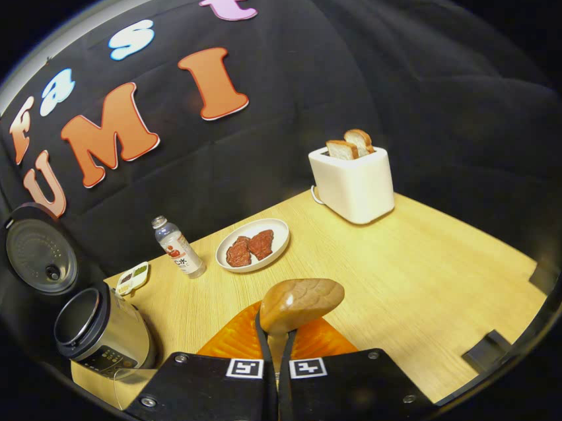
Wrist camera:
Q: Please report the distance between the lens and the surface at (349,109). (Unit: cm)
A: 67.5 cm
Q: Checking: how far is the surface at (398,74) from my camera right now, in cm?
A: 48.5 cm
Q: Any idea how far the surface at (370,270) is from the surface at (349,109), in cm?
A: 64.7 cm
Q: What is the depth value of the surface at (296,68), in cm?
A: 56.8 cm
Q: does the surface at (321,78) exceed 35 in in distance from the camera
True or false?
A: false
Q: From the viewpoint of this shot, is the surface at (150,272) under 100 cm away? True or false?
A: true
